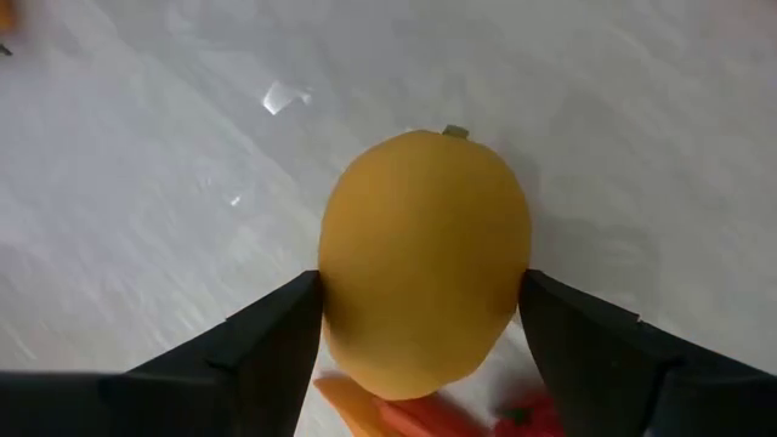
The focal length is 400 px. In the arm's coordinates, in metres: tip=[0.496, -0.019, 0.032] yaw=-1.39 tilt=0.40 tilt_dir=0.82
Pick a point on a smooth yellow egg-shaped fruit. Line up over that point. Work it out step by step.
Smooth yellow egg-shaped fruit: at (427, 226)
Where the gripper would land: (427, 291)
Error right in the picture ≈ 0.003 m
Error up in the picture ≈ 0.019 m
Picture right, in the arm's axes = (cos(yaw), sin(yaw)) = (cos(-1.39), sin(-1.39)) = (0.180, -0.984)
Picture up, in the arm's axes = (-sin(yaw), cos(yaw)) = (0.984, 0.180)
Move = error right × picture right + error up × picture up = 0.003 × (0.180, -0.984) + 0.019 × (0.984, 0.180) = (0.019, 0.000) m
Goal = tip + move = (0.496, -0.019) + (0.019, 0.000) = (0.515, -0.019) m
Distance to move = √(0.019² + 0.000²) = 0.019 m
Already lined up (within 0.02 m)? 0.019 < 0.02, so yes
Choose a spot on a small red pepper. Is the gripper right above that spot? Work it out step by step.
Small red pepper: at (529, 416)
Where the gripper would land: (427, 291)
Error right in the picture ≈ 0.029 m
Error up in the picture ≈ -0.045 m
Picture right, in the arm's axes = (cos(yaw), sin(yaw)) = (cos(-1.39), sin(-1.39)) = (0.180, -0.984)
Picture up, in the arm's axes = (-sin(yaw), cos(yaw)) = (0.984, 0.180)
Move = error right × picture right + error up × picture up = 0.029 × (0.180, -0.984) + (-0.045) × (0.984, 0.180) = (-0.039, -0.037) m
Goal = tip + move = (0.496, -0.019) + (-0.039, -0.037) = (0.457, -0.056) m
Distance to move = √((-0.039)² + (-0.037)²) = 0.054 m
Lined up (within 0.02 m)? 0.054 ≥ 0.02, so no
